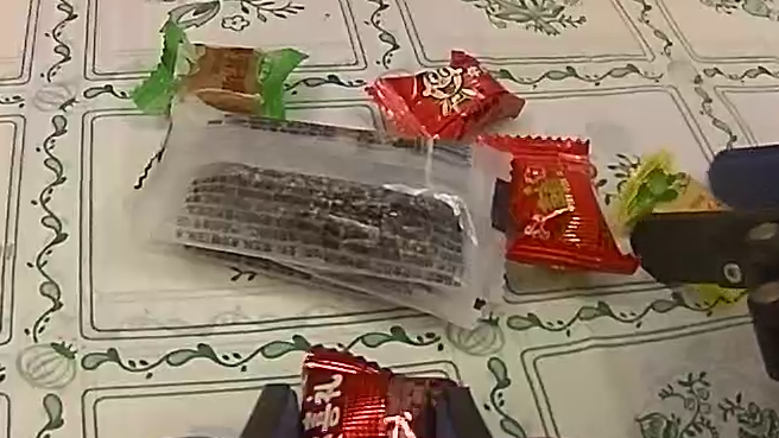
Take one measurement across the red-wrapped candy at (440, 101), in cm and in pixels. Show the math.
Actual size ≈ 3.4 cm
Edges: (386, 122), (497, 81)
Size in the image = √((497 - 386)² + (122 - 81)²) = 118 px
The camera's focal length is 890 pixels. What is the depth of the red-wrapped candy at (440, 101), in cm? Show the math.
Depth = focal length · actual size / size in the image = 890 · 3.4 / 118 = 25.6 cm
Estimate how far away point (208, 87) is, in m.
0.23
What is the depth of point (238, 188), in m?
0.20
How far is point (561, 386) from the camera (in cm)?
20.4
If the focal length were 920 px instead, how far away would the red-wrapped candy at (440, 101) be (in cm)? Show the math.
Depth = focal length · actual size / size in the image = 920 · 3.4 / 118 = 26.5 cm
